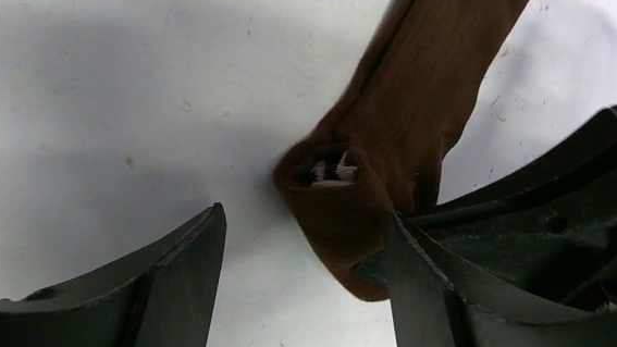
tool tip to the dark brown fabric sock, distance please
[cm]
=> About 7.6 cm.
